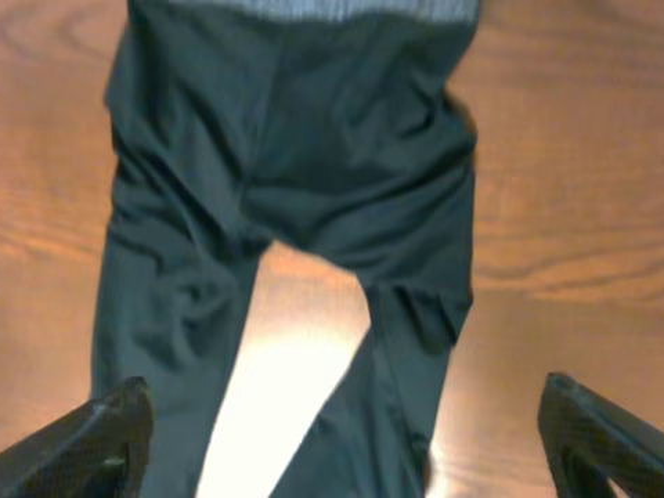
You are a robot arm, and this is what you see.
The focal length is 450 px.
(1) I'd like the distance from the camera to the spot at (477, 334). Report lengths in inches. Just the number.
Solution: 15.9
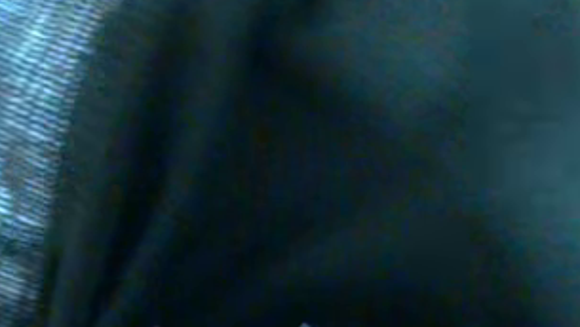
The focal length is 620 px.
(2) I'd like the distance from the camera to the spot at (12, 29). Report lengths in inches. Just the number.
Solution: 4.3
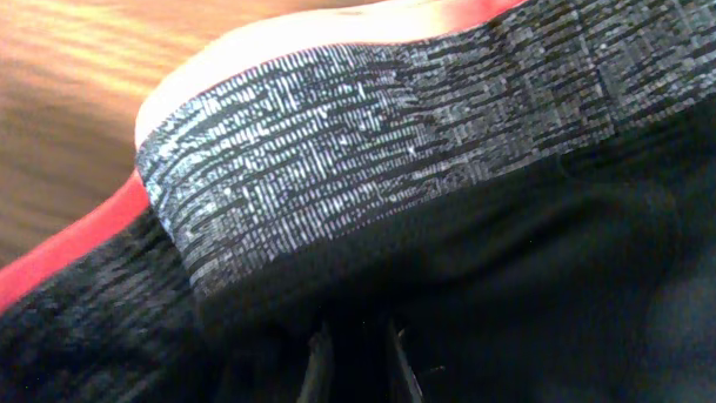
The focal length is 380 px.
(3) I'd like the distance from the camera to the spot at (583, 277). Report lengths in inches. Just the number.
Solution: 4.2
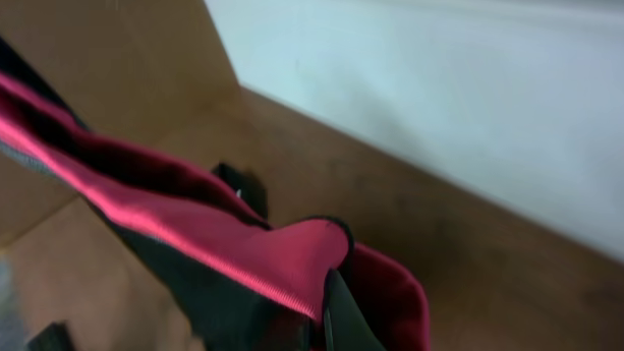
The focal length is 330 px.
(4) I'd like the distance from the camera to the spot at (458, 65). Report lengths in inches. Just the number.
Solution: 20.3
